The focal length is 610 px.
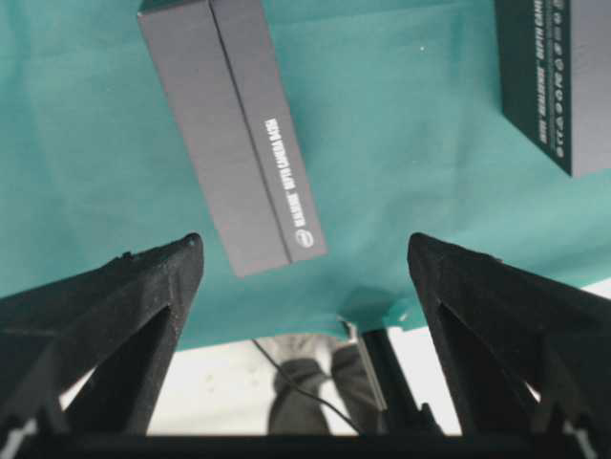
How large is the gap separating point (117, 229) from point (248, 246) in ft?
0.441

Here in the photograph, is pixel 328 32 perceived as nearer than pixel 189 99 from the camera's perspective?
No

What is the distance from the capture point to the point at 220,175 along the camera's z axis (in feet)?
0.949

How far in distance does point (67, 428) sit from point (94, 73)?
0.295m

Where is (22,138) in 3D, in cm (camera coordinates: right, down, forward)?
(-16.5, -5.2, 36.4)

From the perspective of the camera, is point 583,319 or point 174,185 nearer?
point 583,319

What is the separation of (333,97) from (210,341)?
0.694 feet

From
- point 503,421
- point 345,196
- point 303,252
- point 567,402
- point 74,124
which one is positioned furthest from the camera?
point 345,196

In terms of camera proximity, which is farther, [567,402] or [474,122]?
[474,122]

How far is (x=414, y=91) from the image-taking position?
0.393 m

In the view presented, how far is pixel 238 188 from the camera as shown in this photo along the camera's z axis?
29.4cm

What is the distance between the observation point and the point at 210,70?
0.860ft

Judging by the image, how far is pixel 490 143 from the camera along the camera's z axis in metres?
0.425

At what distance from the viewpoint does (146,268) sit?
0.420 ft

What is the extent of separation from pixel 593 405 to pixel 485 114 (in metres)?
0.351

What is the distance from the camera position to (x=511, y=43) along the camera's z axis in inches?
14.12

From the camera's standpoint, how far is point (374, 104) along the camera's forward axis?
0.392 m

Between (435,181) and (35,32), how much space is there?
0.272 meters

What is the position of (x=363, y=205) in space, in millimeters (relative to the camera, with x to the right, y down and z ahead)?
(47, -14, 429)

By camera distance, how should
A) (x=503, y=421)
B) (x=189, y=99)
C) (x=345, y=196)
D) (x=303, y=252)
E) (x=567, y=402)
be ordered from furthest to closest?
(x=345, y=196) → (x=303, y=252) → (x=189, y=99) → (x=503, y=421) → (x=567, y=402)

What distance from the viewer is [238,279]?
44.4 cm

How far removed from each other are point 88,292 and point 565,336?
82 mm

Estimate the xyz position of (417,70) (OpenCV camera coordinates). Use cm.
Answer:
(7.7, -9.8, 38.6)
